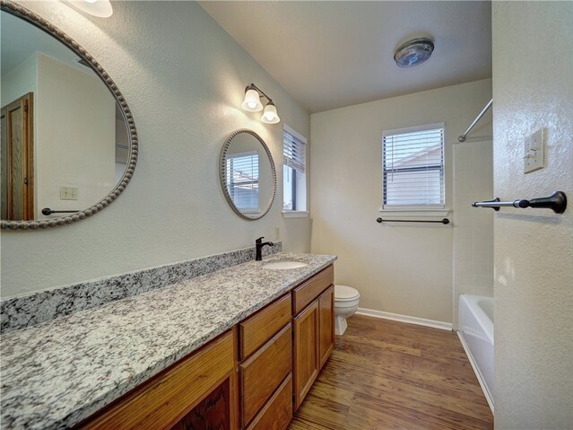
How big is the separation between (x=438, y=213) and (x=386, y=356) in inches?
56.2

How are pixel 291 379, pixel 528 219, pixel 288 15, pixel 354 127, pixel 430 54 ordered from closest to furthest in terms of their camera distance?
1. pixel 528 219
2. pixel 291 379
3. pixel 288 15
4. pixel 430 54
5. pixel 354 127

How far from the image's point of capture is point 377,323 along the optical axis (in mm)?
2435

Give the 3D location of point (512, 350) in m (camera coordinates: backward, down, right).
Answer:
(-0.84, 0.49, 0.82)

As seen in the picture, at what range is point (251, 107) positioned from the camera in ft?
5.49

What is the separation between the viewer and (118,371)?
0.53 meters

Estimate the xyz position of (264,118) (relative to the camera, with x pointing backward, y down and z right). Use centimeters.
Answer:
(-187, -78, -17)

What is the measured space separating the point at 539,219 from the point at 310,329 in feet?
3.96

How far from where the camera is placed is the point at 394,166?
253 cm

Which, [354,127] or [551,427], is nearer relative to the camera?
[551,427]

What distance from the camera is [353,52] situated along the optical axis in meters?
1.81

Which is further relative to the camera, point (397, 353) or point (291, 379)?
point (397, 353)

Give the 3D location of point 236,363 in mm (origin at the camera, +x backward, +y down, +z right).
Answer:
(-857, 546, -185)

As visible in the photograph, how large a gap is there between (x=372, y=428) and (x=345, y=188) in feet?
6.84

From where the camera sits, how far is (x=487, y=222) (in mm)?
2143

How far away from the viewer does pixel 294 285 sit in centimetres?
123

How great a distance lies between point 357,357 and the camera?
6.11 ft

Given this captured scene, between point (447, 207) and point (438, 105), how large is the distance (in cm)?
103

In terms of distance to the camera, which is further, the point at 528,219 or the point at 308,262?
the point at 308,262

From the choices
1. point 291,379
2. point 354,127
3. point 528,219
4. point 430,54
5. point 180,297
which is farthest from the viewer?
point 354,127

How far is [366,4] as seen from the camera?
1.39 meters

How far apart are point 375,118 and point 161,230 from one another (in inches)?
96.2

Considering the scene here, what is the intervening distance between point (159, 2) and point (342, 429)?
2448 mm
